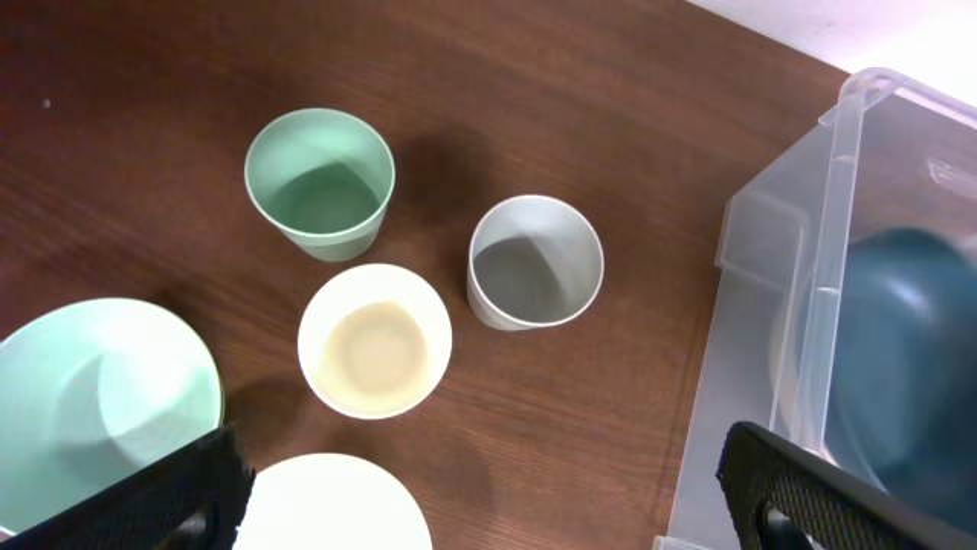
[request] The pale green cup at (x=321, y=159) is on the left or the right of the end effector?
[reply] left
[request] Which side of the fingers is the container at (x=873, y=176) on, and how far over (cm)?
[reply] right by 27.6 centimetres
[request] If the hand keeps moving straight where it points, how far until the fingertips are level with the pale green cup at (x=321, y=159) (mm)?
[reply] ~243 millimetres
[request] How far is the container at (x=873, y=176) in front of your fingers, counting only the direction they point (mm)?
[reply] ~278 millimetres
